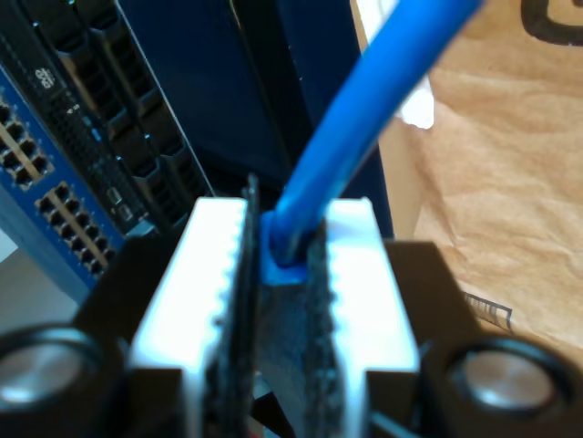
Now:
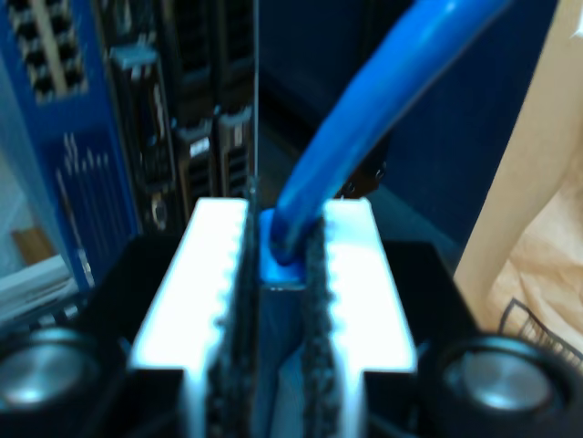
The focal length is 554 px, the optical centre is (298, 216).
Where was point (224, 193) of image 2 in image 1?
hidden
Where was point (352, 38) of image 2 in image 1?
[265, 132]
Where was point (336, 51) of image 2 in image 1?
[259, 141]
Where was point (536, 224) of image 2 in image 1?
[414, 227]
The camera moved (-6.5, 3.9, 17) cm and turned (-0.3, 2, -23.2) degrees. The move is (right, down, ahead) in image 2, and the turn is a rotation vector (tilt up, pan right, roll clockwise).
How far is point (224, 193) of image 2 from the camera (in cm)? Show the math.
In image 1: hidden, so can't triangulate
Depth by eye ≈ 35.5 cm
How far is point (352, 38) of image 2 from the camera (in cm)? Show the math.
In image 1: (265, 132)
Lens distortion: small
Without the rotation = (265, 132) rotated by (0.3, -2, 23.2) degrees = (283, 119)
Shift in y = 119 - 38 = 81 px
Pixels from centre = 119 - 216 = -97 px
Depth = (focal length * move down - pixels from centre * move ahead) / shift = (554 * 3.9 - (-97) * 17) / 81 = (2160.6 - (-1649)) / 81 = 3809.6 / 81 = 47.0 cm
